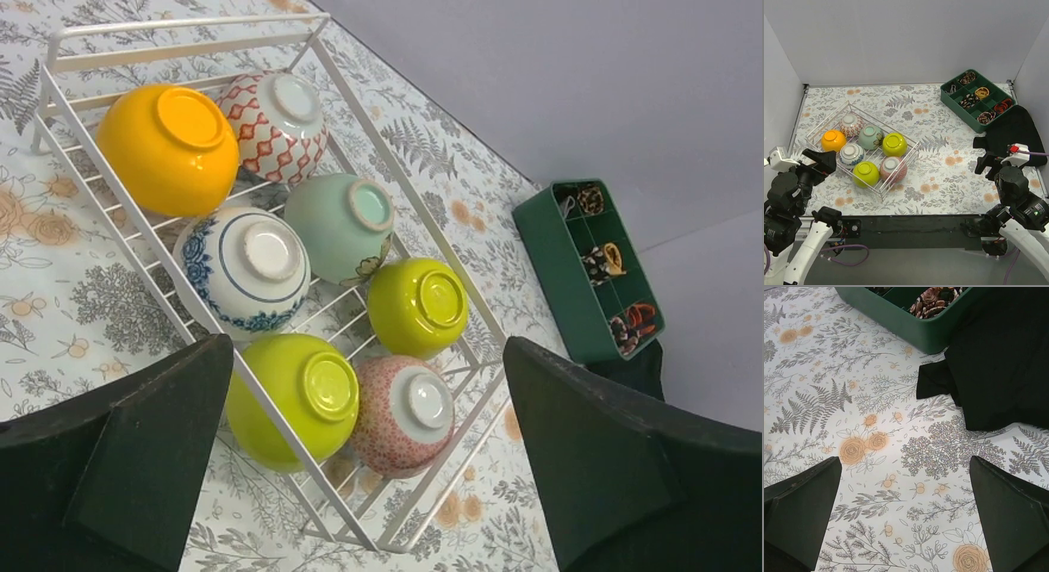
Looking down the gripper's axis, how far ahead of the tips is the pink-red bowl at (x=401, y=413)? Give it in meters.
About 0.090 m
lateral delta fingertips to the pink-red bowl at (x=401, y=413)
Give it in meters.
0.026 m right
